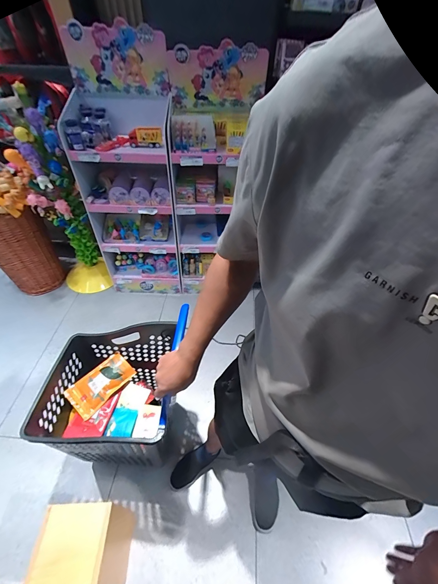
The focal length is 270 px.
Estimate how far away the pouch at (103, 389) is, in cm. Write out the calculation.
Edges: (73, 408), (129, 363)
Physical size ≈ 27.4 cm
Size in the image = √((129 - 73)² + (408 - 363)²) = 72 px
Distance from the camera = focal length · physical size / size in the image = 270 · 27.4 / 72 = 102.8 cm
